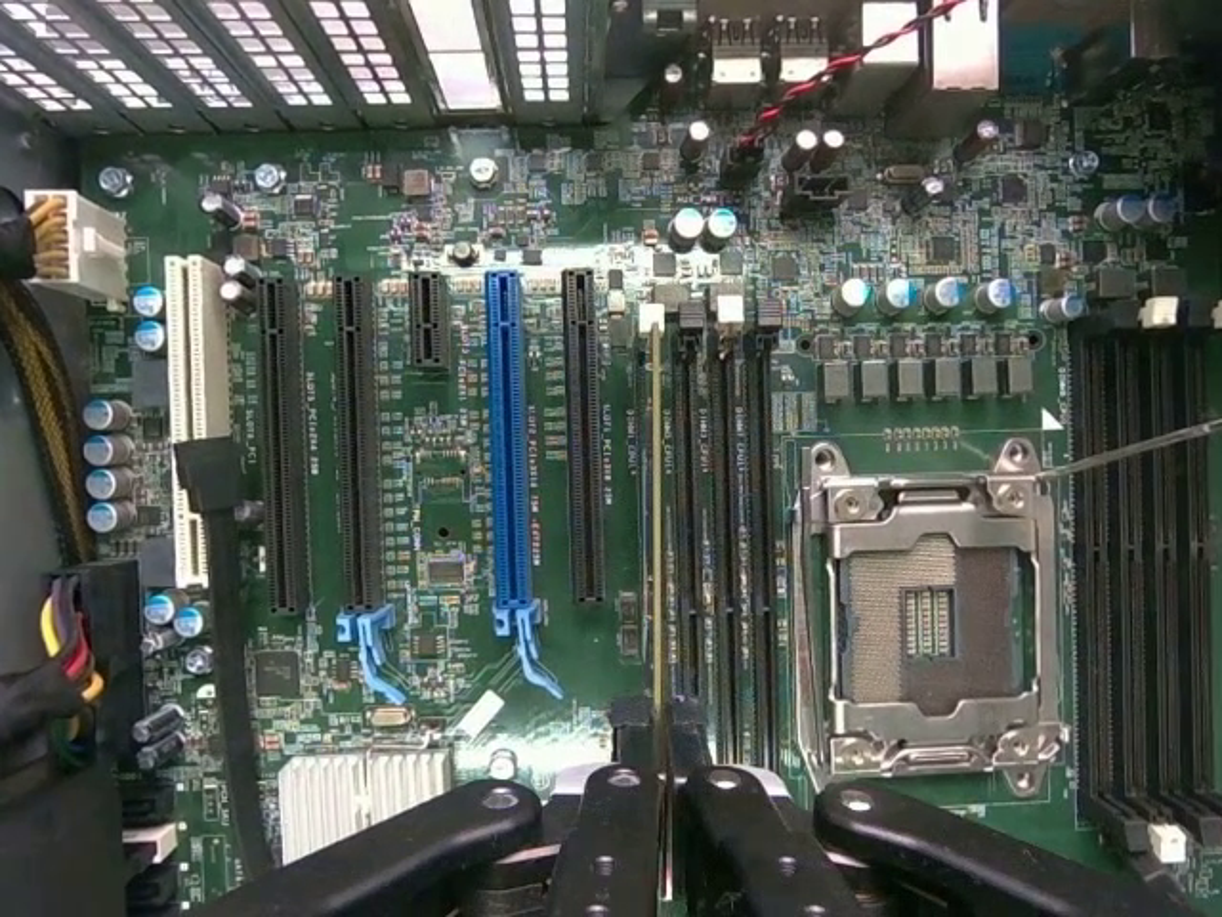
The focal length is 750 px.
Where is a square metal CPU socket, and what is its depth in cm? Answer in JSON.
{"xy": [927, 648], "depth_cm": 21.1}
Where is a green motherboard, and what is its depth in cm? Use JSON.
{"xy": [367, 386], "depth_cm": 20.5}
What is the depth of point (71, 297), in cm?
19.8
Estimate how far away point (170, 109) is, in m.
0.193
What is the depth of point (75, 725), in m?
0.171
